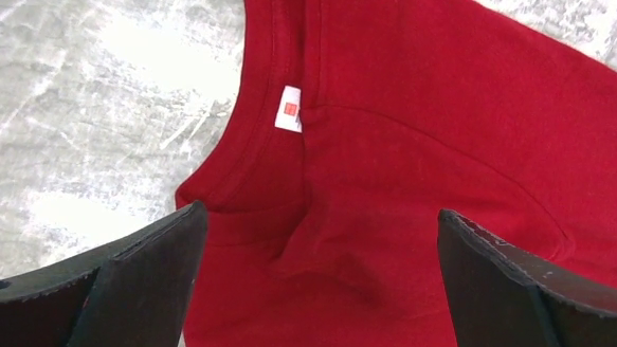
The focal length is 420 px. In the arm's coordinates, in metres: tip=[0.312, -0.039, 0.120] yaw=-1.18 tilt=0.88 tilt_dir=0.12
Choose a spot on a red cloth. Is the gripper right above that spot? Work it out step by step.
Red cloth: pixel (438, 104)
Spot straight below the gripper: (275, 188)
Error right in the image ≈ 0.105 m
Error up in the image ≈ 0.054 m
Image right, in the arm's axes = (cos(yaw), sin(yaw)) = (cos(-1.18), sin(-1.18)) = (0.381, -0.925)
Image up, in the arm's axes = (-sin(yaw), cos(yaw)) = (0.925, 0.381)
Move = error right × image right + error up × image up = 0.105 × (0.381, -0.925) + 0.054 × (0.925, 0.381) = (0.090, -0.077) m
Target = tip + move = (0.312, -0.039) + (0.090, -0.077) = (0.402, -0.116) m
Length of the move = √(0.090² + (-0.077)²) = 0.118 m
Lined up (within 0.02 m)? 0.118 ≥ 0.02, so no
